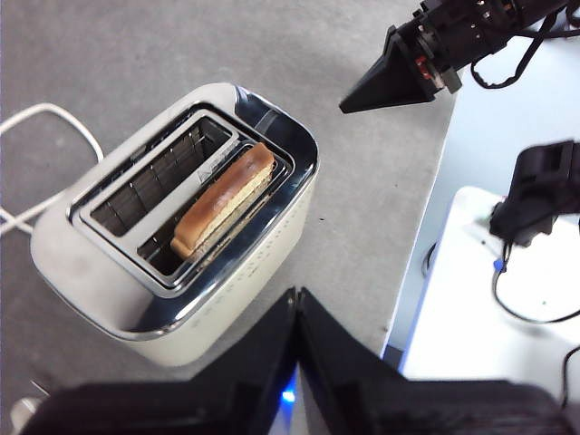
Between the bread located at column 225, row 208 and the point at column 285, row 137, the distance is 0.10m.
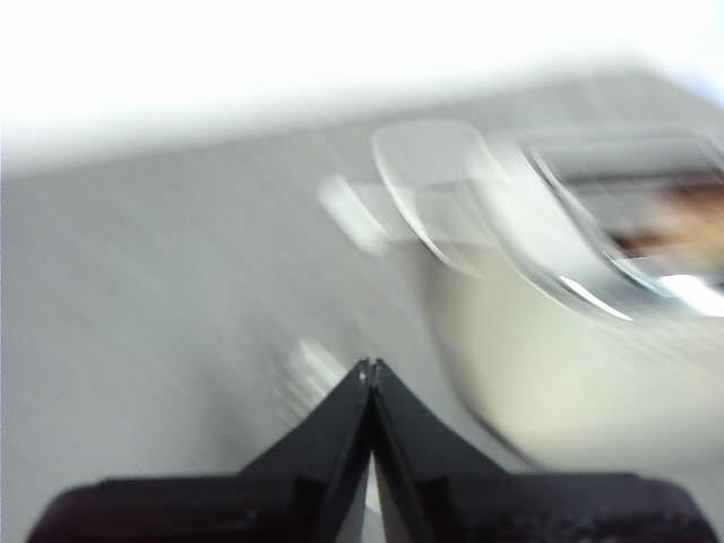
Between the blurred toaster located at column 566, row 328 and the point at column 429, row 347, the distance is 0.17m.
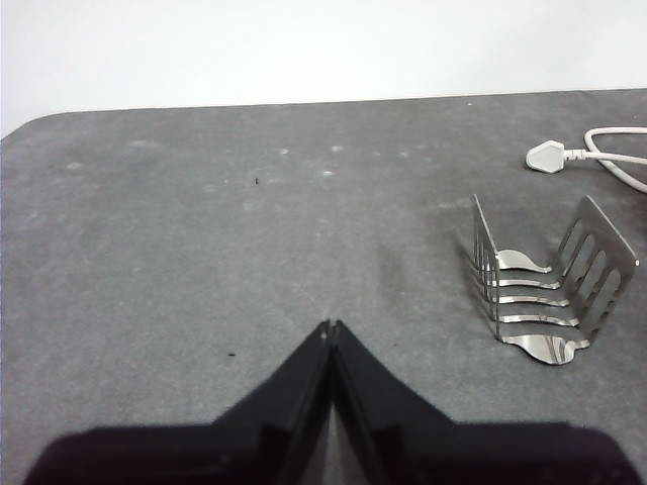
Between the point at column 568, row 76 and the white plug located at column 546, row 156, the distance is 0.33m.
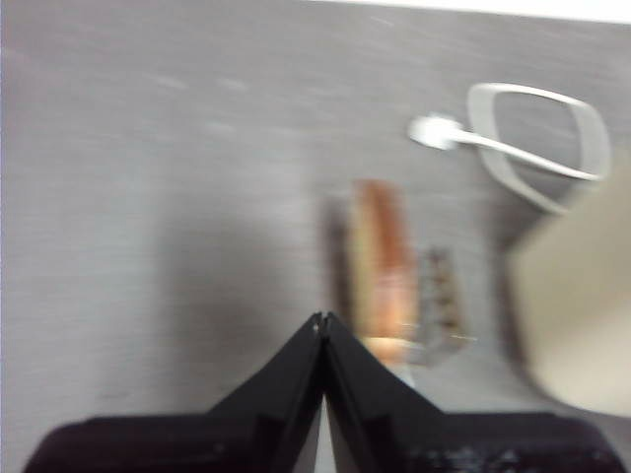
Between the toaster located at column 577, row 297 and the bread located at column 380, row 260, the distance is 0.16m.
